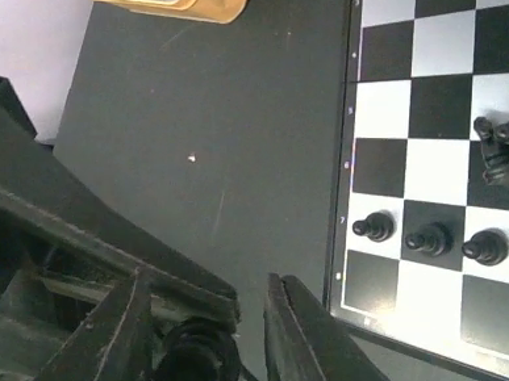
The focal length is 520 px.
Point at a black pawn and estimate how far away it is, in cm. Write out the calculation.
Location: (485, 247)
Edges: (471, 238), (506, 256)
Size in pixels = √((506 - 471)² + (256 - 238)²) = 39 px
Actual size ≈ 1.7 cm
Distance = focal length × actual size / size in pixels = 520 × 1.7 / 39 = 22.7 cm
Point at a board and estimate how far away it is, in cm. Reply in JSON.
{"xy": [478, 9], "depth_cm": 25.0}
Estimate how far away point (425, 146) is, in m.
0.26
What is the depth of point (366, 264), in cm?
28.0
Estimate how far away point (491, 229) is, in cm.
23.4
